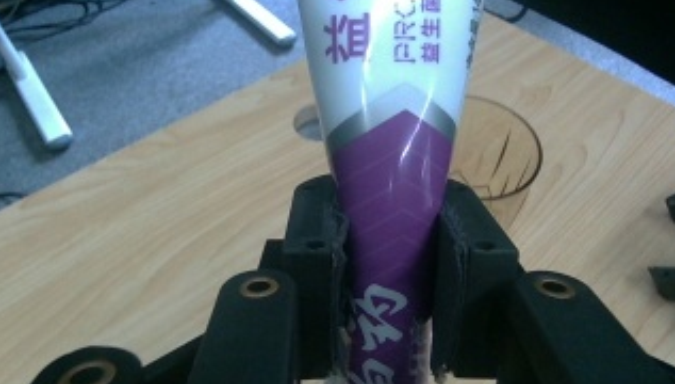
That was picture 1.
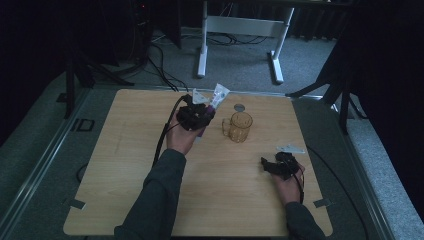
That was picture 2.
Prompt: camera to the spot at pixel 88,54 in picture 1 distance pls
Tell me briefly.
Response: Around 150.7 centimetres.

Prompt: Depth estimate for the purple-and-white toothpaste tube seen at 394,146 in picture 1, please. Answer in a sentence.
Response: I'd estimate 8.5 centimetres.

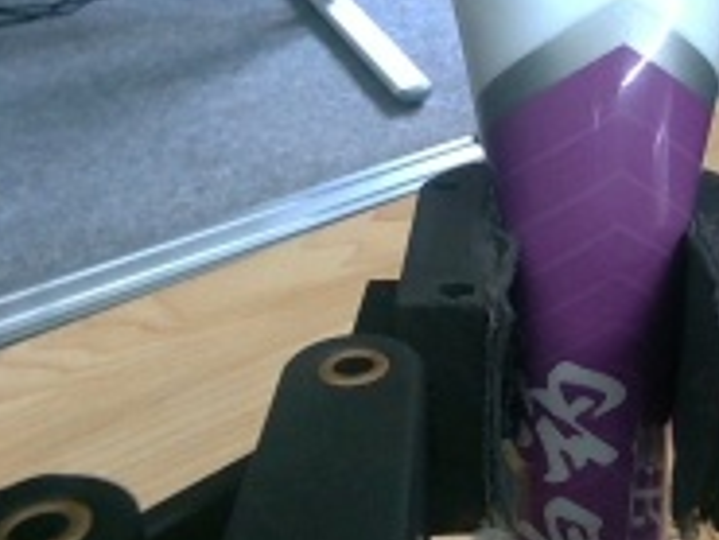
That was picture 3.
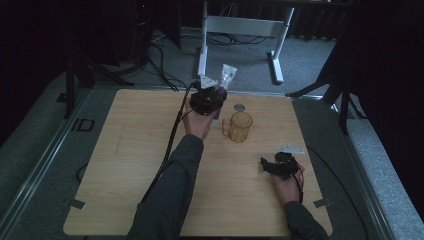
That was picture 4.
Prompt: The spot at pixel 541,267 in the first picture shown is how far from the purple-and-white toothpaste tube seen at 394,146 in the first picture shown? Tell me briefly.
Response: approx 26.6 centimetres

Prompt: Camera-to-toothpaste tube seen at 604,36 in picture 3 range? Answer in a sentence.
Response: Its depth is about 7.9 centimetres.

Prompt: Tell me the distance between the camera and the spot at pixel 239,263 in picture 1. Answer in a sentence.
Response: That's 31.7 centimetres.

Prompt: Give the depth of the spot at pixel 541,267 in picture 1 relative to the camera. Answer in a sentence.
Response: It's roughly 31.1 centimetres from the lens.

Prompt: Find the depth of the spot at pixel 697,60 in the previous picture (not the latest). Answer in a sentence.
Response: The spot at pixel 697,60 in the previous picture (not the latest) sits about 8.0 centimetres away.

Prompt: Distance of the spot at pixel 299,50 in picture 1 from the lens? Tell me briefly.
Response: Estimated at 150.1 centimetres.

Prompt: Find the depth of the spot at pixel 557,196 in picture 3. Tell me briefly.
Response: About 8.5 centimetres from the camera.

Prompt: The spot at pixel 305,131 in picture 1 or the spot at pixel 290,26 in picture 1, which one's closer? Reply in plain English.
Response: The spot at pixel 305,131 in picture 1, by the look of it.

